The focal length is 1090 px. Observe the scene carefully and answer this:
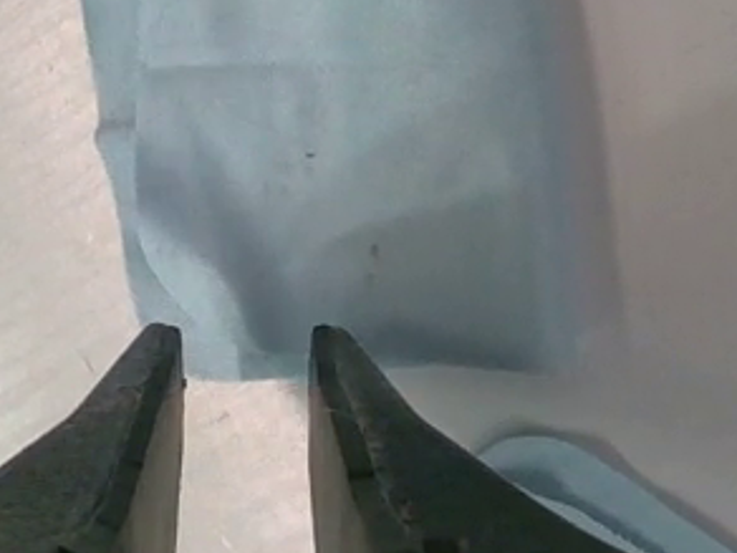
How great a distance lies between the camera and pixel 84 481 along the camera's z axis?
0.090 metres

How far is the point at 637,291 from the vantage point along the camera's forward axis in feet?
0.477

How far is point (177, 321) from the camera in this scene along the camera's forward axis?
163mm

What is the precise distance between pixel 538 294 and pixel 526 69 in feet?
0.098

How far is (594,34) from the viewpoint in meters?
0.141

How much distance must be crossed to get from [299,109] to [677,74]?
0.165 ft

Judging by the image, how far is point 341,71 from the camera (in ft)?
0.491

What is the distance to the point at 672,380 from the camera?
0.479ft

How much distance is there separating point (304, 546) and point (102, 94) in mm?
75

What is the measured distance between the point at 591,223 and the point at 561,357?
0.061ft

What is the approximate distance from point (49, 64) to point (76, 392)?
0.173 ft

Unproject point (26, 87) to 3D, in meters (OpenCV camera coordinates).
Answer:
(-0.054, -0.030, 0.165)

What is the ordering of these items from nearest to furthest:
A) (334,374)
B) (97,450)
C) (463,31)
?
(97,450), (334,374), (463,31)

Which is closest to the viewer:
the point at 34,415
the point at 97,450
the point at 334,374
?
the point at 97,450

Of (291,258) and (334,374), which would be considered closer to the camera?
(334,374)

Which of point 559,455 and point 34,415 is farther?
point 34,415

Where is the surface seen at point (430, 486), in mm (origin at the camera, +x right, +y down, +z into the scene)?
(5, 17, 92)

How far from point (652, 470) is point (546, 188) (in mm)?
40

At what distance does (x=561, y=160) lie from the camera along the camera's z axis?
0.144 m

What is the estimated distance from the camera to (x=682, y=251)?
0.143 meters

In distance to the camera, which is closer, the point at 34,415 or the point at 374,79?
the point at 374,79

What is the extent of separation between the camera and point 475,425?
154mm

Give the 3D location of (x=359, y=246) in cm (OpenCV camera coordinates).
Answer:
(-0.2, -0.4, 15.3)
